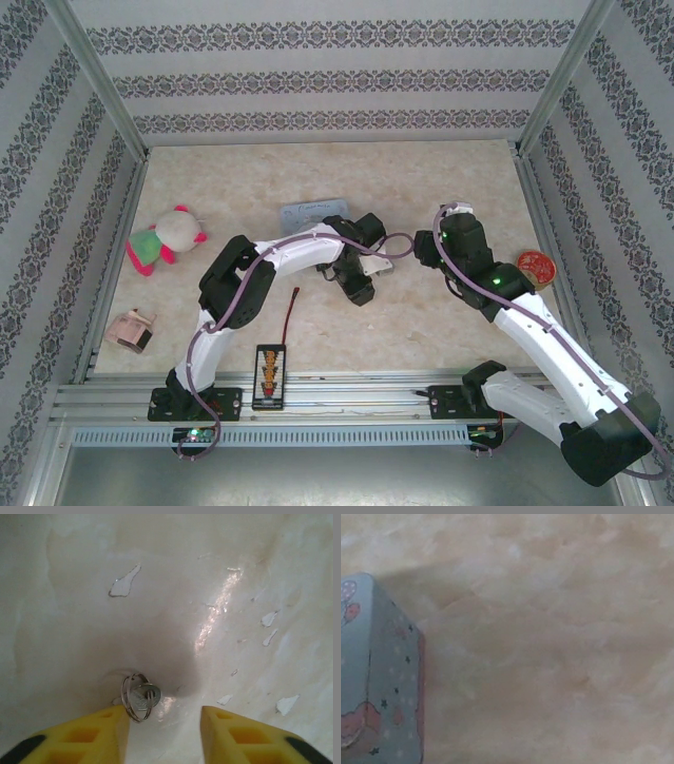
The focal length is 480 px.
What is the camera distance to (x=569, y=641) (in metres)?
0.356

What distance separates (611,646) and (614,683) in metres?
0.029

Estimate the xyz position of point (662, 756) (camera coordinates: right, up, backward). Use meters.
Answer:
(0.097, -0.074, -0.290)

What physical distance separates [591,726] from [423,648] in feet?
0.507

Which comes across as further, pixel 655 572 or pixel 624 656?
pixel 655 572

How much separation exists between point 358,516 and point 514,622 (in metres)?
0.226

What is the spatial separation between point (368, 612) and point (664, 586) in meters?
0.208

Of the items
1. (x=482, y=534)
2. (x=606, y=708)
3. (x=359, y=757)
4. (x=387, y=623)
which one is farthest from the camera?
(x=482, y=534)

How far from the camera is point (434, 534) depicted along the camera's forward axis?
461 millimetres

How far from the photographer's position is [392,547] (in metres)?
0.469

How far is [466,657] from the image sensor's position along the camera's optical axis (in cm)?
37.9

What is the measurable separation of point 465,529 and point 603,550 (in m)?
0.133

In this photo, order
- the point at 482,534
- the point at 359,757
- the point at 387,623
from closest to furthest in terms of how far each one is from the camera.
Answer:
the point at 359,757, the point at 387,623, the point at 482,534

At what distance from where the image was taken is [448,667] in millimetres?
381

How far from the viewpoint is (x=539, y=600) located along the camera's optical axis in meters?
0.384

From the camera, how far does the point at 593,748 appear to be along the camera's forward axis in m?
0.308

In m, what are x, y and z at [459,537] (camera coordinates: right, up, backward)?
(-0.042, 0.089, -0.448)

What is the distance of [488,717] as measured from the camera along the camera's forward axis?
347 mm

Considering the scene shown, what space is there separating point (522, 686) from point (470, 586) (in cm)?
10.9

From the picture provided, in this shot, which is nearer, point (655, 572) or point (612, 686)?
point (612, 686)

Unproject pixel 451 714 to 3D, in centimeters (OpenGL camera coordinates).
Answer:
(-4.0, -5.6, -35.8)

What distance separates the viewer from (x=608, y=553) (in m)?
0.384

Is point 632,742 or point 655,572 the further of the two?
point 655,572
